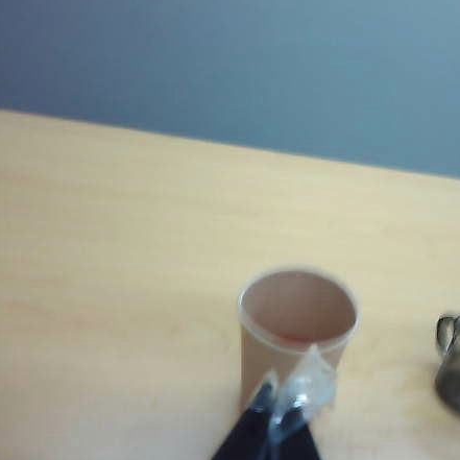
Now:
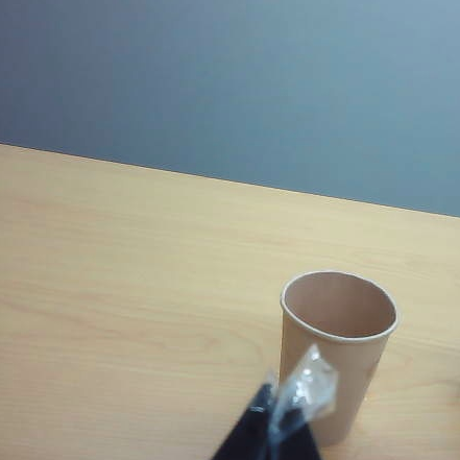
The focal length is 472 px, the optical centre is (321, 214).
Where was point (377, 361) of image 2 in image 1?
[337, 359]
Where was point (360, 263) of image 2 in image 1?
[334, 233]
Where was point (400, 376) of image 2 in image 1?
[367, 356]
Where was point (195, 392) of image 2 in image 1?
[159, 384]
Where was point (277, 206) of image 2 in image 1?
[251, 170]
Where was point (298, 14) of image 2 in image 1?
out of view
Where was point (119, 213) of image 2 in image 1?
[83, 184]
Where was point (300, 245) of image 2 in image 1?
[273, 215]
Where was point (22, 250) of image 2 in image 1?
out of view
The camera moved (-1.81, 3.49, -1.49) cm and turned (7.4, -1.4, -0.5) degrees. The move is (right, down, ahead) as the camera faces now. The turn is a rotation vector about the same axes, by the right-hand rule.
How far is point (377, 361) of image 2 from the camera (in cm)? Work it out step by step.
Same point in image 1: (337, 359)
Lens distortion: small
Corrected for the turn = (337, 359) rotated by (-7.4, 1.4, 0.5) degrees = (348, 429)
Parallax in y = 429 - 361 = 68 px
Pixels from centre = 429 - 214 = 215 px
Depth = (focal length · move down - pixels from centre · move ahead) / parallax = (472 · 3.49 - 215 · (-1.49)) / 68 = (1647.28 - (-320.35)) / 68 = 1967.63 / 68 = 28.9 cm
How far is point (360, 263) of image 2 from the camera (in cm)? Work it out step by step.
Same point in image 1: (334, 233)
Lens distortion: small
Corrected for the turn = (334, 233) rotated by (-7.4, 1.4, 0.5) degrees = (345, 295)
Parallax in y = 295 - 263 = 32 px
Pixels from centre = 295 - 214 = 81 px
Depth = (focal length · move down - pixels from centre · move ahead) / parallax = (472 · 3.49 - 81 · (-1.49)) / 32 = (1647.28 - (-120.69)) / 32 = 1767.97 / 32 = 55.2 cm
